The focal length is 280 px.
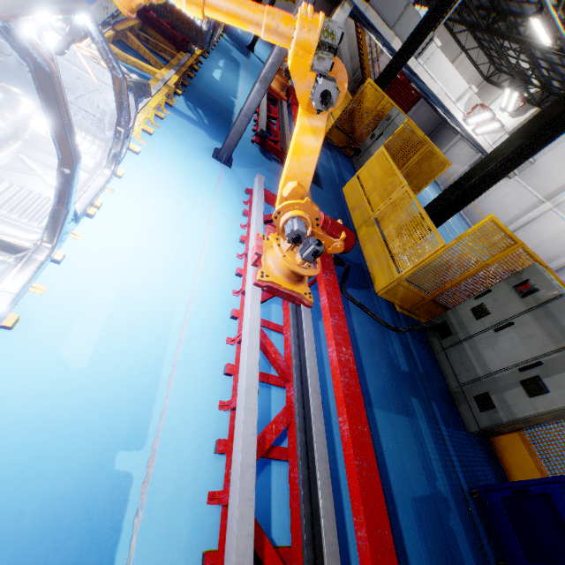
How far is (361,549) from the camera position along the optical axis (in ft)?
6.36

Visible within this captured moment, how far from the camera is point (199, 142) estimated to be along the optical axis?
16.3 ft

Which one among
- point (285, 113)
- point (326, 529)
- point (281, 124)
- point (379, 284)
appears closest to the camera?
point (326, 529)

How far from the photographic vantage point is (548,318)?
426 centimetres

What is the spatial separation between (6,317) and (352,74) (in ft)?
106

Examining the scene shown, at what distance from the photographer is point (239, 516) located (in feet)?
5.80

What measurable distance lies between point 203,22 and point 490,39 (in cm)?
2277

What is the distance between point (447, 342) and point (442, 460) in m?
2.22

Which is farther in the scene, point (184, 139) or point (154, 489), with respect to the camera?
point (184, 139)

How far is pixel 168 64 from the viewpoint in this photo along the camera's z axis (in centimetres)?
555

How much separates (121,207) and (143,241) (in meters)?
0.50

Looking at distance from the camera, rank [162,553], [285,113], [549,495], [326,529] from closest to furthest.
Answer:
[162,553], [326,529], [549,495], [285,113]

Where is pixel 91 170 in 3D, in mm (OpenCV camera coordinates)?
(-1833, -1071, 2709)

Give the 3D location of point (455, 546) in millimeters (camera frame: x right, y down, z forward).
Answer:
(1901, 2902, 3111)

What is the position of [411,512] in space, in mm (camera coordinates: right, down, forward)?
(1389, 2469, 3033)

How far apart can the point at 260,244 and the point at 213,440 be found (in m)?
1.97

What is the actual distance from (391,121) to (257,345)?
10.3 meters

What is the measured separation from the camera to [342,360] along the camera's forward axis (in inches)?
112

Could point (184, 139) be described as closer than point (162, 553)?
No

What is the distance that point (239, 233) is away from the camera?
13.5 feet

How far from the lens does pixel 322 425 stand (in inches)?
99.6

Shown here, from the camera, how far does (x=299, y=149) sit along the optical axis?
8.42ft

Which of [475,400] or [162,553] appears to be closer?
[162,553]
